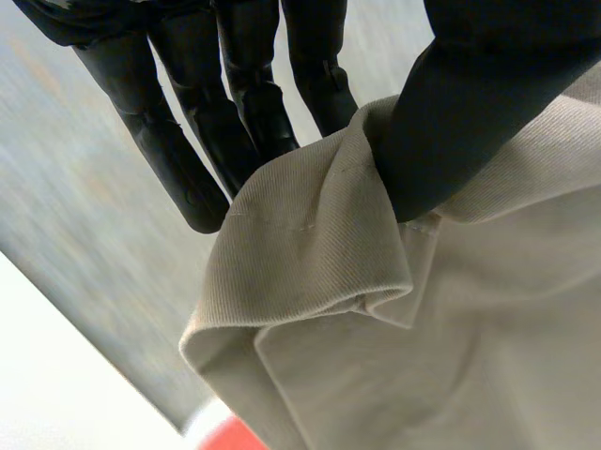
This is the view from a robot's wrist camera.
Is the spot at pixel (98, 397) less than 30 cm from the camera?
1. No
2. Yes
1
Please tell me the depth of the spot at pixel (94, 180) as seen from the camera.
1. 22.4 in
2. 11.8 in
1
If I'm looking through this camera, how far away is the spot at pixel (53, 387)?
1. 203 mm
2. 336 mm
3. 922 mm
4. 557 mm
4
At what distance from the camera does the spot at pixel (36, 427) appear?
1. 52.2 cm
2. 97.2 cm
1
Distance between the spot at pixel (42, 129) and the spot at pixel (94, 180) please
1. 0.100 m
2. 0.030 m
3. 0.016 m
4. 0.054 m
1
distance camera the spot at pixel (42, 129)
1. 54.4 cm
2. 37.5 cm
1
